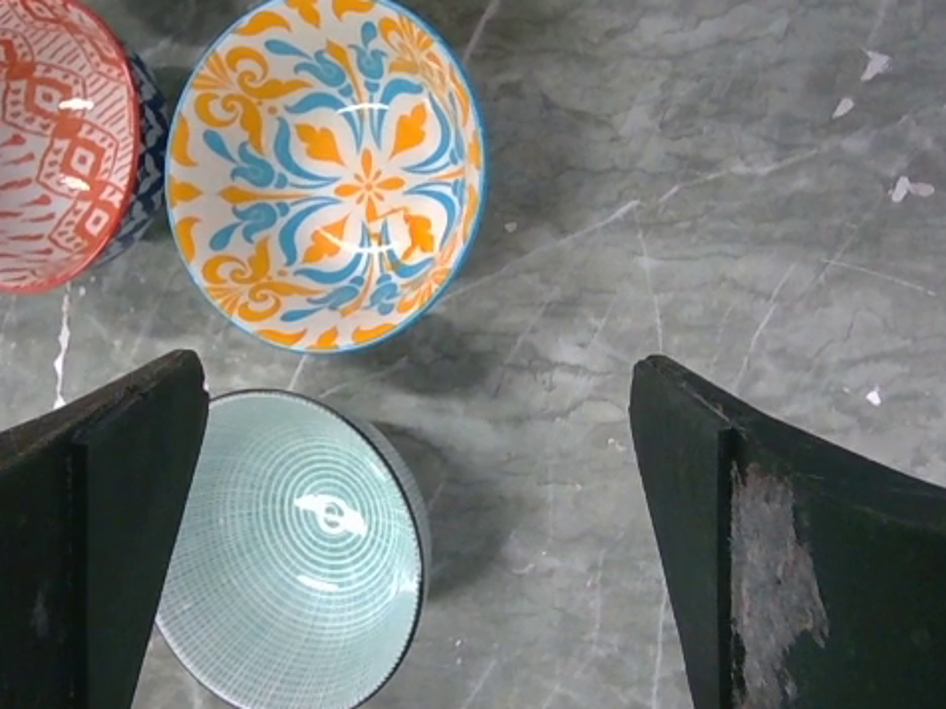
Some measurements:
Does a move to the right take the gripper away from the flowered bowl located at (326, 157)? Answer in JSON.
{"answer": true}

If the robot picked up the red-patterned bowl located at (40, 130), would it need to carry it left or right to reach the teal bowl located at (297, 580)? Answer in JSON.
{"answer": "right"}

On the screen, to get to the teal bowl located at (297, 580), which vertical direction does the red-patterned bowl located at (40, 130) need to take? Answer in JSON.
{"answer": "down"}

If the gripper were moved 20 cm forward, would its fingertips pass beyond the flowered bowl located at (326, 157)? Answer in JSON.
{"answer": true}

If the gripper moves 4 cm forward, will its fingertips overshoot the teal bowl located at (297, 580)? Answer in JSON.
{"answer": true}

